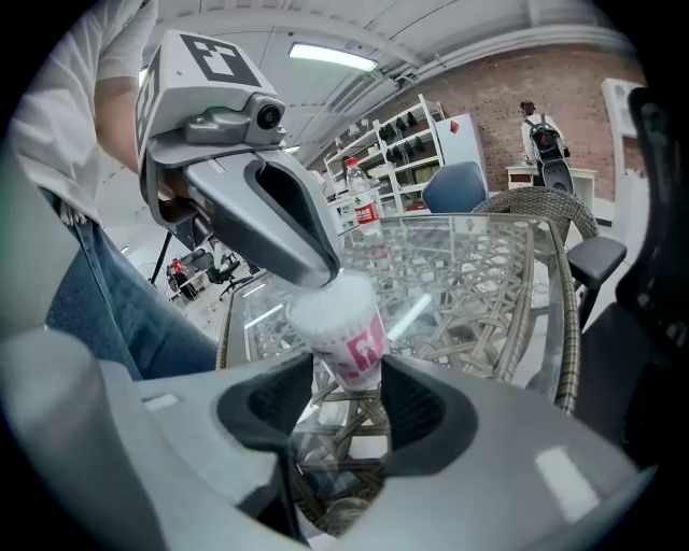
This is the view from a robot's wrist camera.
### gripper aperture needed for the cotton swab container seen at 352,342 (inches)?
1.7 inches

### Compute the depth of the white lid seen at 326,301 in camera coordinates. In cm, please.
9.4 centimetres

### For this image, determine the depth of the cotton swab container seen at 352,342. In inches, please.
3.2 inches

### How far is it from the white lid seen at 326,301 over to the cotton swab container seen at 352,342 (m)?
0.028 metres

